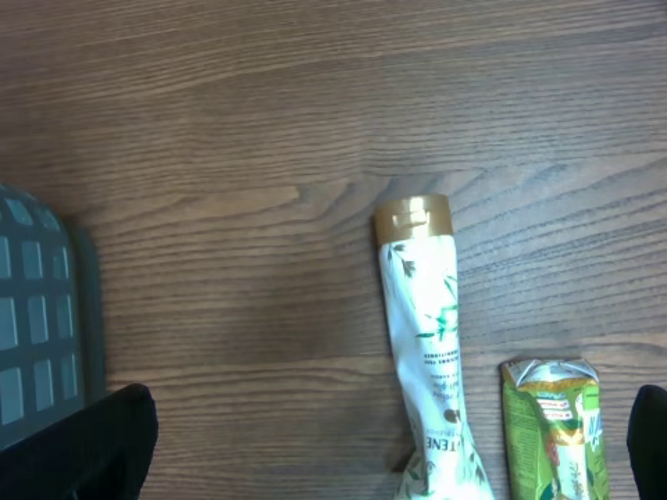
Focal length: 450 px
Input: Estimate the straight-line distance from the gripper tips to the gold cap located at (412, 217). In m, please.
Output: 0.182 m.
Input: left or right to line up w/ the tube located at (445, 474)?
Output: Right.
Input: what's the forward distance to the tube located at (445, 474) from the fingertips along the gripper's pointing direction
In m, please.
Output: 0.098 m.
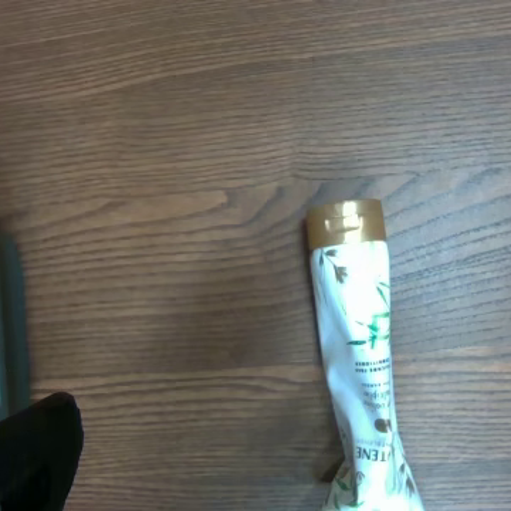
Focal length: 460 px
Input: Estimate the straight-line distance from the gripper tips to the tube located at (374, 484). In m, please.
Output: 0.184 m.
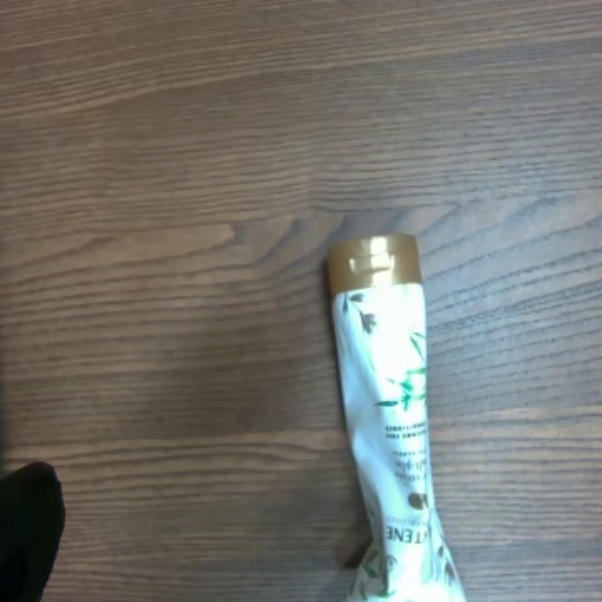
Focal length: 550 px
Input: Estimate the straight-line distance from the gripper tips to the tube located at (407, 571). In m, please.
Output: 0.184 m.
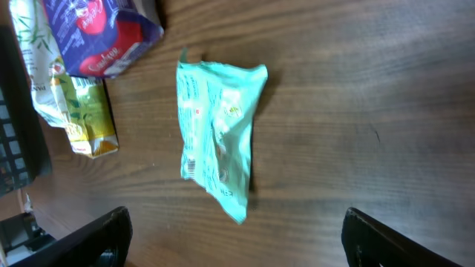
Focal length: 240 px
Input: Estimate the straight-line distance from the gripper tips to the packet located at (218, 87). In m, please.
Output: 0.097 m.
